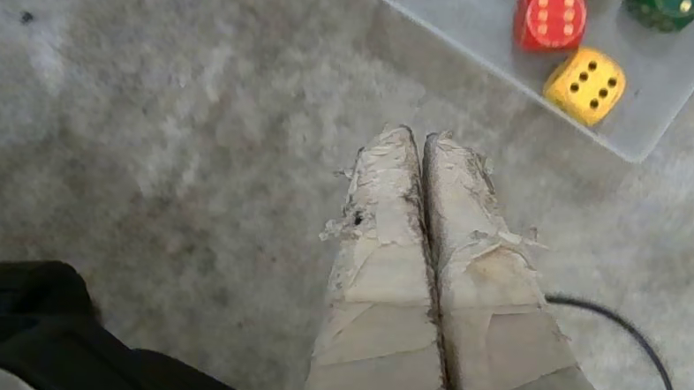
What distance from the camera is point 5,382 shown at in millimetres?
305

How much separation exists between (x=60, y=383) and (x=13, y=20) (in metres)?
0.370

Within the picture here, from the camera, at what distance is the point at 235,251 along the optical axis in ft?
1.772

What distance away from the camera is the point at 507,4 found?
489 mm

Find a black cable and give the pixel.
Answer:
(652,355)

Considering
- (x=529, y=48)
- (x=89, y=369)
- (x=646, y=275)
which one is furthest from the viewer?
(x=646, y=275)

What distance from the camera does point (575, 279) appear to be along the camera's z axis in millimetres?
519

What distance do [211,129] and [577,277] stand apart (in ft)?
1.194

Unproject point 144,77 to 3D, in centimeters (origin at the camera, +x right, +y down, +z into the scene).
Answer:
(-18.6, -10.8, 52.5)

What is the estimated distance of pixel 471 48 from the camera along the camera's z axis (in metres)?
0.496

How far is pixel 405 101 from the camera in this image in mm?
509

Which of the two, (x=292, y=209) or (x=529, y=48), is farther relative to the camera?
(x=292, y=209)

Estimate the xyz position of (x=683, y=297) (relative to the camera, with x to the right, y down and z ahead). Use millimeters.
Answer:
(312, 95, 515)

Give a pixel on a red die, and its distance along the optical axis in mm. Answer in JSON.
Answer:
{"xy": [549, 18], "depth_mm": 442}

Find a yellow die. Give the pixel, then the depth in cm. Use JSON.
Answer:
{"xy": [584, 86], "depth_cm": 44.5}

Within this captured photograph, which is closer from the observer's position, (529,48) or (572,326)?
(529,48)

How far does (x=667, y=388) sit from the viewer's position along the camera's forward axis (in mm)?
526

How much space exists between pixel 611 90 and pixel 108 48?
440 mm

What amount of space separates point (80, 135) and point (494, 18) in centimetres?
39.4

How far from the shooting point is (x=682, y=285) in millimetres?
513
